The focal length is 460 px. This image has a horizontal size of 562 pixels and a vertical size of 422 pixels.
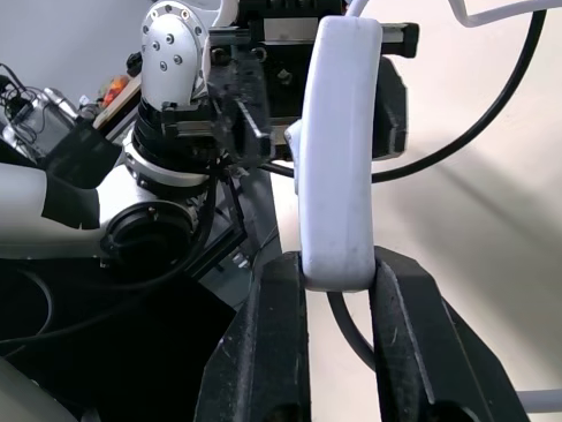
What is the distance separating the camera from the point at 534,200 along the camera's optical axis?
0.890ft

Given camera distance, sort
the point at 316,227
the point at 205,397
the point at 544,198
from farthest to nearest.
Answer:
1. the point at 544,198
2. the point at 316,227
3. the point at 205,397

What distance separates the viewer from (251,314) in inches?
2.79

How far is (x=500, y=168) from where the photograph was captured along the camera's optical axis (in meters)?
0.303

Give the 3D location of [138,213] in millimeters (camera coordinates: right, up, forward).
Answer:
(-103, -2, 330)

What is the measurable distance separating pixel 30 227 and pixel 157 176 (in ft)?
0.310

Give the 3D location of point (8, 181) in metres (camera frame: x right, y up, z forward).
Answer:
(-0.187, 0.020, 0.312)

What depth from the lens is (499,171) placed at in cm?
30.2

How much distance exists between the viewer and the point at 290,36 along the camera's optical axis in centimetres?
19.4

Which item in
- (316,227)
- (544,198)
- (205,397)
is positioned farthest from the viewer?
(544,198)

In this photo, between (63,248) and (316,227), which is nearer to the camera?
(316,227)

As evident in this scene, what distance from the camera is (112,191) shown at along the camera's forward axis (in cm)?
34.0

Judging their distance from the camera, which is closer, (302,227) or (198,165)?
(302,227)

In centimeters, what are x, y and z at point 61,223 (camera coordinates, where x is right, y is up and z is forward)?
(-15.8, -0.9, 32.8)

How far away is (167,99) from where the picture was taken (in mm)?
289

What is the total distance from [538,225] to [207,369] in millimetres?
252

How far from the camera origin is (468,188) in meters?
0.311

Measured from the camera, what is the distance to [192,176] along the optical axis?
1.077 ft

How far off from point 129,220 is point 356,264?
0.274 metres

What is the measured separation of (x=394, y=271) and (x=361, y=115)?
33mm

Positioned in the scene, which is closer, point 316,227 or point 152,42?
point 316,227
